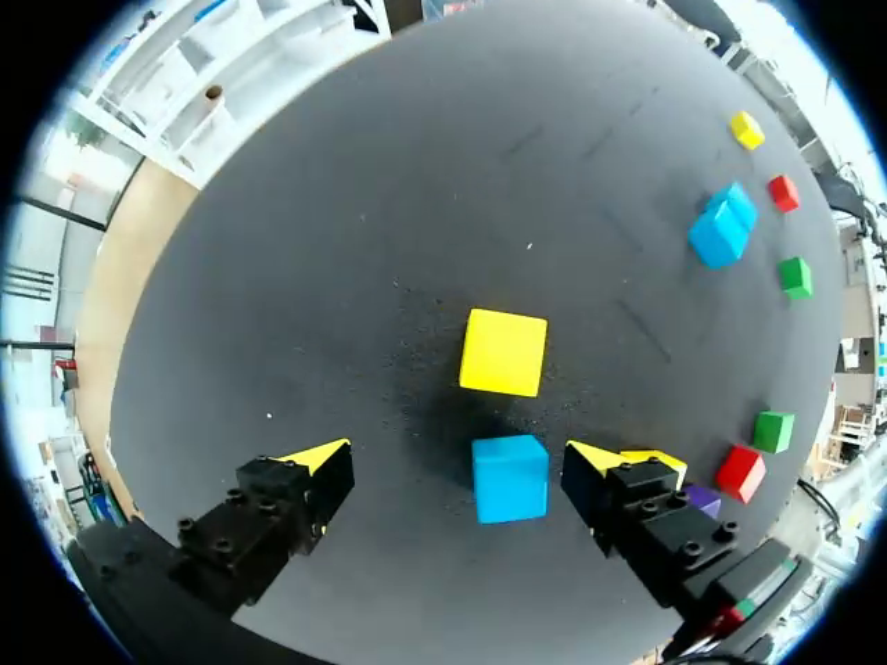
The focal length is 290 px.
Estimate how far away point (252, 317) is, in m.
0.14
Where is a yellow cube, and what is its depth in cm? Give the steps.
Location: (502, 353)
Endpoints: (464, 347), (543, 358)
Span in the image = √((543 - 464)² + (358 - 347)²) = 80 px
Real span ≈ 3.1 cm
Distance = focal length · real span / span in the image = 290 · 3.1 / 80 = 11.2 cm
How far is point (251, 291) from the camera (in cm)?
14.1
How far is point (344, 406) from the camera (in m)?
0.14
